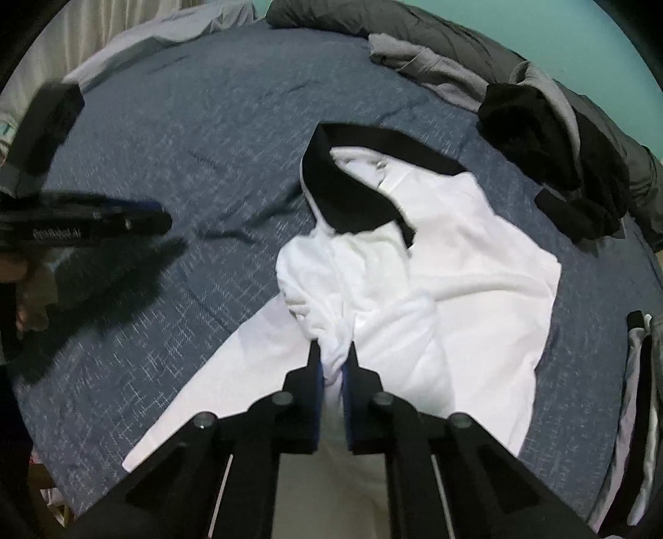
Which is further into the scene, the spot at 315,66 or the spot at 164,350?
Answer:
The spot at 315,66.
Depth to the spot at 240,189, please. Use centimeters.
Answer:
~21.2cm.
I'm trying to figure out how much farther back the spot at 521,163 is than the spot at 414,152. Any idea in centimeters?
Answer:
~7.7cm.
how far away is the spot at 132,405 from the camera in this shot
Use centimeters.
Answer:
~11.5cm.
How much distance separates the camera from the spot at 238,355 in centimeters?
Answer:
~13.1cm.
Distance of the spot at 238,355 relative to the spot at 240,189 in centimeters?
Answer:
~15.3cm.
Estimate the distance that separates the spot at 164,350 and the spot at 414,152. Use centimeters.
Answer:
~27.2cm.
